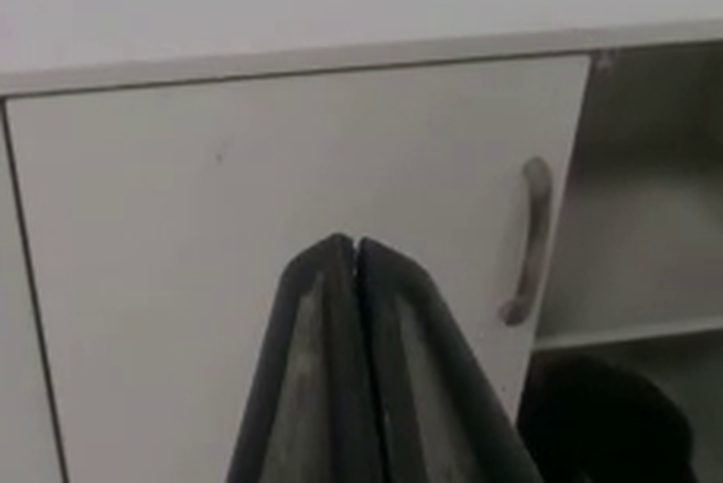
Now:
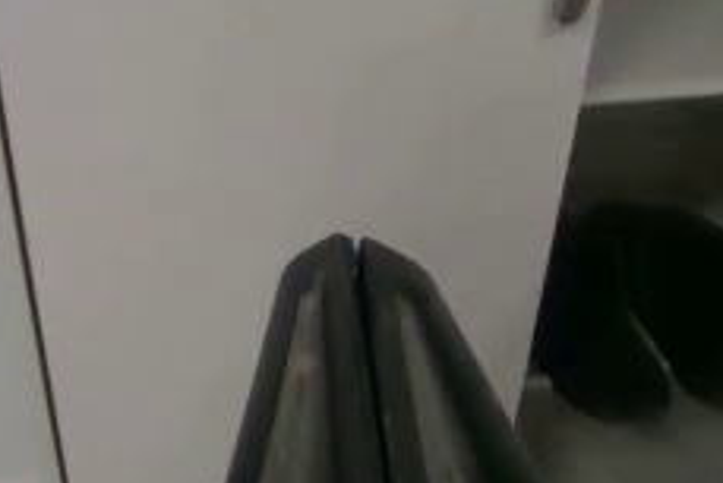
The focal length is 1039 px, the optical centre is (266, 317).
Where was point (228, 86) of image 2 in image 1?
[240, 340]
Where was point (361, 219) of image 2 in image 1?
hidden
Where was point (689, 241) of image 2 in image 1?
[639, 410]
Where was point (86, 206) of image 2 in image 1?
[117, 425]
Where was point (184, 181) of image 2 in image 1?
[200, 408]
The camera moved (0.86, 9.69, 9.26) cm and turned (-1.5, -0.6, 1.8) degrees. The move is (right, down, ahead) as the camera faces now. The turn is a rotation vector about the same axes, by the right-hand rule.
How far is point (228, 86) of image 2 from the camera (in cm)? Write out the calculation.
Match in image 1: (240, 340)
Lens distortion: small
With the camera's turn undone = (240, 340) rotated by (1.5, 0.6, -1.8) degrees = (251, 313)
Parallax in y = 313 - 86 = 227 px
Pixels from centre = 313 - 317 = -4 px
Depth = (focal length * move down - pixels from centre * move ahead) / parallax = (1039 * 9.69 - (-4) * 9.26) / 227 = (10067.91 - (-37.04)) / 227 = 10104.95 / 227 = 44.5 cm
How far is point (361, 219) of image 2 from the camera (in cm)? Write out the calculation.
Match in image 1: hidden, so can't triangulate
Depth by eye ~ 49.7 cm
